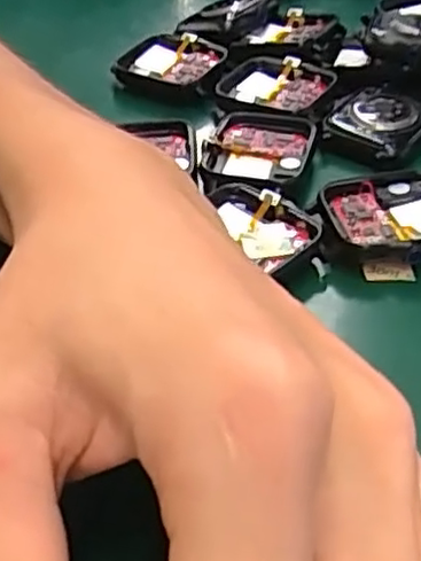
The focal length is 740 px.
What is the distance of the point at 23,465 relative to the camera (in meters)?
0.120

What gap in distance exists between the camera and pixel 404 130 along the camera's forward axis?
27.7 cm

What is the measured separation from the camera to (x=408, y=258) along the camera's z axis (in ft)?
0.747

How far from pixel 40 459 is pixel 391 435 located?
0.058m

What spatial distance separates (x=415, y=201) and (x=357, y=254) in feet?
0.113

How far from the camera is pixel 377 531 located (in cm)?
10.9

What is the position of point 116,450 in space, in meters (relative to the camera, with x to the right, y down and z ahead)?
(-0.016, 0.029, 0.122)

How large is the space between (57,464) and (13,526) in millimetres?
14

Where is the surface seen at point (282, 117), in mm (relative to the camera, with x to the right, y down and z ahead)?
(27, -60, 283)

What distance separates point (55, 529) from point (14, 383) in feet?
0.084

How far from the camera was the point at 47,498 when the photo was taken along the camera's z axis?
0.120m

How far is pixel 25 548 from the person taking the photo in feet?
0.374

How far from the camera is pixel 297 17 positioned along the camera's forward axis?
0.345 m

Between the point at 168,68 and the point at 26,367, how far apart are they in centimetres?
22.6

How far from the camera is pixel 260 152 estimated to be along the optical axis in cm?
27.3

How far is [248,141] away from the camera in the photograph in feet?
0.912

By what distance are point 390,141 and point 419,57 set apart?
48 millimetres

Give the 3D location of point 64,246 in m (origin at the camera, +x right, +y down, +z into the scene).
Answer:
(-0.029, -0.007, 0.147)
